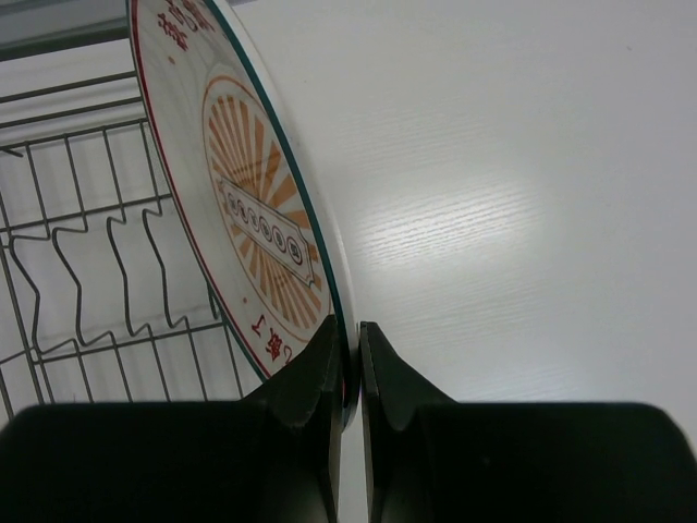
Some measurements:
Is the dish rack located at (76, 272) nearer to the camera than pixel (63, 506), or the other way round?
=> pixel (63, 506)
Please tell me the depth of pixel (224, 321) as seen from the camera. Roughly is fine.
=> 36 cm
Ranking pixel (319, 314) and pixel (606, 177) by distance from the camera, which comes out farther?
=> pixel (606, 177)
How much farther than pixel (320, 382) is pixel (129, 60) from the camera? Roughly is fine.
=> 25 cm
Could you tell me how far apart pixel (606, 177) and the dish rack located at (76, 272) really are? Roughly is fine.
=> 46 cm
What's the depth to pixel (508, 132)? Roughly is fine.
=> 36 cm
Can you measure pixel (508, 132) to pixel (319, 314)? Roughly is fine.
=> 28 cm
